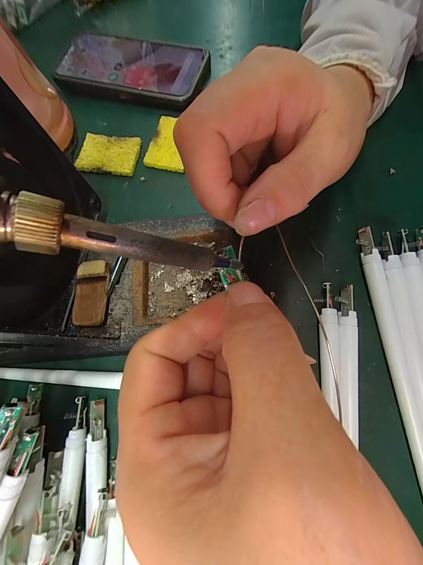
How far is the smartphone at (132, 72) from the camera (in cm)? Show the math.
Edge pixels: (61, 59), (206, 83)
Actual size across the view: about 15.1 cm
Size in pixels = sqrt((206 - 61)^2 + (83 - 59)^2) = 147 px
Focal length: about 230 px
Distance from the camera = focal length * actual size / size in pixels = 230 * 15.1 / 147 = 23.6 cm
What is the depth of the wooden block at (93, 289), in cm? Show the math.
Edge pixels: (95, 260), (87, 327)
Actual size across the view: about 4.8 cm
Size in pixels = sqrt((95 - 87)^2 + (327 - 260)^2) = 67 px
Distance from the camera = focal length * actual size / size in pixels = 230 * 4.8 / 67 = 16.5 cm
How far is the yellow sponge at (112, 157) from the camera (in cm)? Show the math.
Edge pixels: (80, 151), (138, 158)
Actual size across the view: about 5.5 cm
Size in pixels = sqrt((138 - 80)^2 + (158 - 151)^2) = 58 px
Distance from the camera = focal length * actual size / size in pixels = 230 * 5.5 / 58 = 21.8 cm
